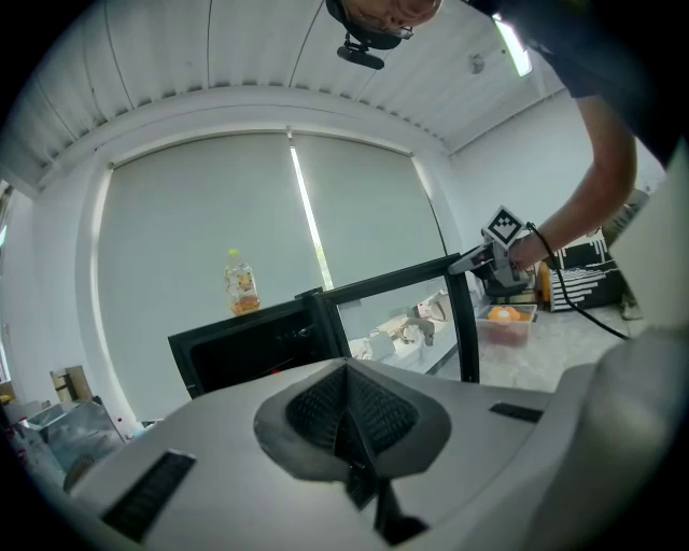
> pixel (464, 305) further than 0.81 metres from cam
Nope.
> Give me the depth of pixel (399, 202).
1.68 metres.
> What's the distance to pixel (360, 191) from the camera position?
1.45 metres.
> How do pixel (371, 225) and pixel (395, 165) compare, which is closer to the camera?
Pixel (371, 225).
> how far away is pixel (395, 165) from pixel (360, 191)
0.86 metres.
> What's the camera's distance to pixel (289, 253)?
1.10 metres.
